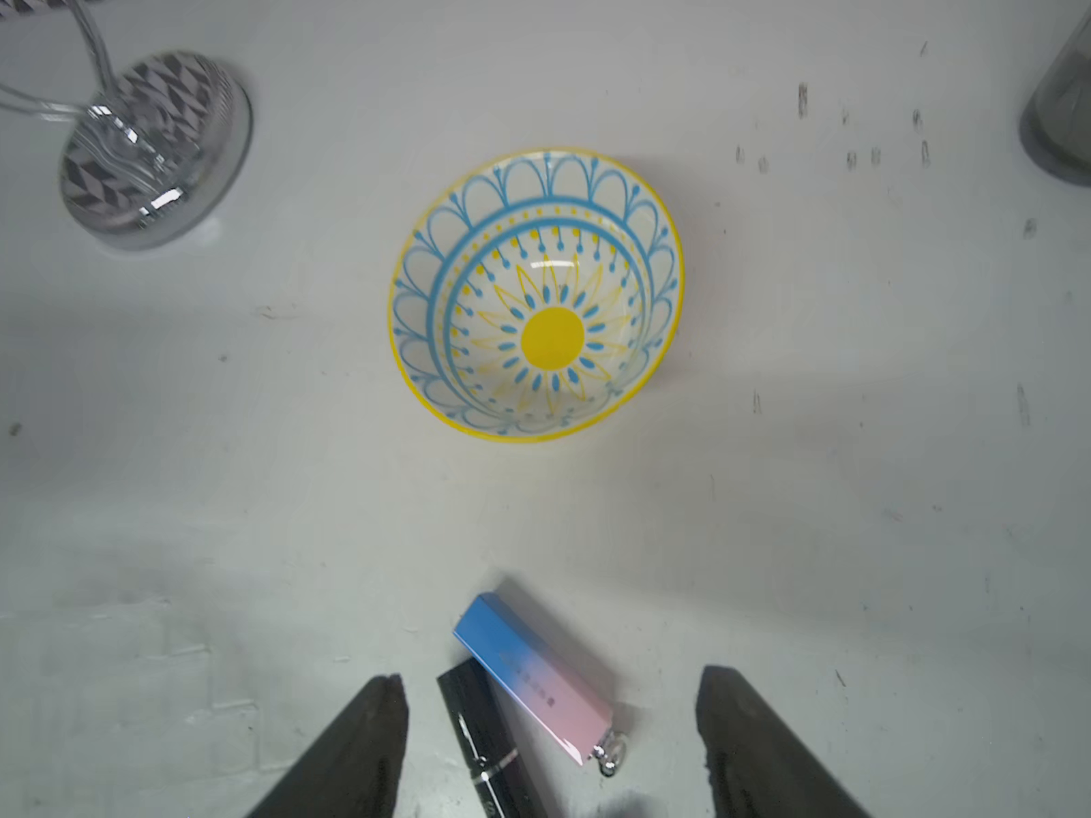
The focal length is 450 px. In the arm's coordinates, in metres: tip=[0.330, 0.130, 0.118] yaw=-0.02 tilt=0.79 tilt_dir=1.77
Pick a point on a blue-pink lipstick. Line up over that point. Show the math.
Blue-pink lipstick: at (532, 679)
Going straight down, the gripper lands at: (590, 636)
Error right in the image ≈ -0.023 m
Error up in the image ≈ -0.014 m
Image right, in the arm's axes = (cos(yaw), sin(yaw)) = (cos(-0.02), sin(-0.02)) = (1.000, -0.020)
Image up, in the arm's axes = (-sin(yaw), cos(yaw)) = (0.020, 1.000)
Move = error right · image right + error up · image up = -0.023 · (1.000, -0.020) + (-0.014) · (0.020, 1.000) = (-0.023, -0.014) m
Target = tip + move = (0.330, 0.130) + (-0.023, -0.014) = (0.307, 0.116) m
Distance to move = √((-0.023)² + (-0.014)²) = 0.027 m
Lined up already (within 0.02 m)? 0.027 ≥ 0.02, so no
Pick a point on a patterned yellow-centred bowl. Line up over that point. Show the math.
Patterned yellow-centred bowl: at (539, 293)
Going straight down, the gripper lands at: (590, 636)
Error right in the image ≈ -0.017 m
Error up in the image ≈ 0.146 m
Image right, in the arm's axes = (cos(yaw), sin(yaw)) = (cos(-0.02), sin(-0.02)) = (1.000, -0.020)
Image up, in the arm's axes = (-sin(yaw), cos(yaw)) = (0.020, 1.000)
Move = error right · image right + error up · image up = -0.017 · (1.000, -0.020) + 0.146 · (0.020, 1.000) = (-0.014, 0.146) m
Target = tip + move = (0.330, 0.130) + (-0.014, 0.146) = (0.316, 0.276) m
Distance to move = √((-0.014)² + 0.146²) = 0.147 m
Lined up already (within 0.02 m)? 0.147 ≥ 0.02, so no
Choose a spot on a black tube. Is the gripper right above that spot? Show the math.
Black tube: at (474, 736)
Going straight down, the gripper lands at: (590, 636)
Error right in the image ≈ -0.047 m
Error up in the image ≈ -0.036 m
Image right, in the arm's axes = (cos(yaw), sin(yaw)) = (cos(-0.02), sin(-0.02)) = (1.000, -0.020)
Image up, in the arm's axes = (-sin(yaw), cos(yaw)) = (0.020, 1.000)
Move = error right · image right + error up · image up = -0.047 · (1.000, -0.020) + (-0.036) · (0.020, 1.000) = (-0.048, -0.035) m
Target = tip + move = (0.330, 0.130) + (-0.048, -0.035) = (0.282, 0.095) m
Distance to move = √((-0.048)² + (-0.035)²) = 0.059 m
Lined up (within 0.02 m)? 0.059 ≥ 0.02, so no
